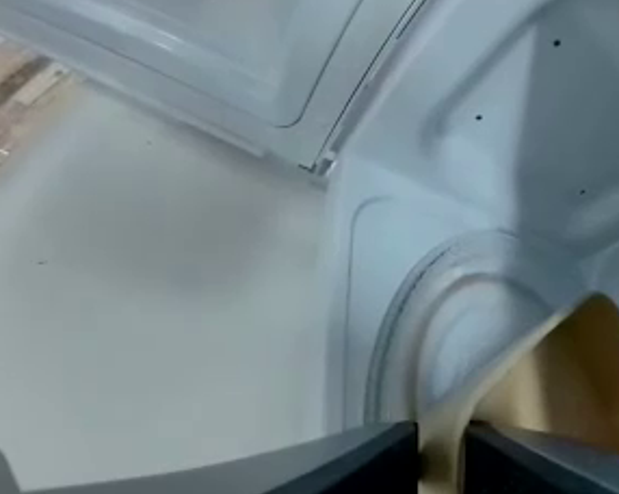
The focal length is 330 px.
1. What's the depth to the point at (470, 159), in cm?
About 19.8 cm
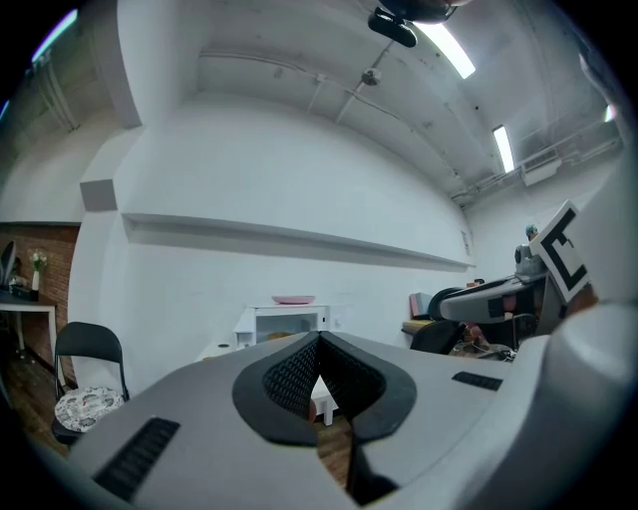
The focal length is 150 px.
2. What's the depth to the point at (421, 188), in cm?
About 205.6 cm
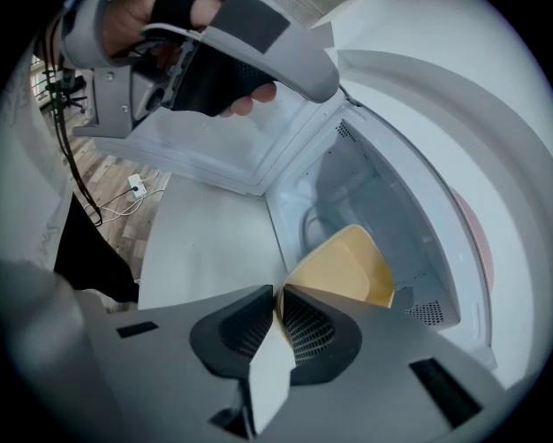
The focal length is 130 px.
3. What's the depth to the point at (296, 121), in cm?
About 15.8 cm
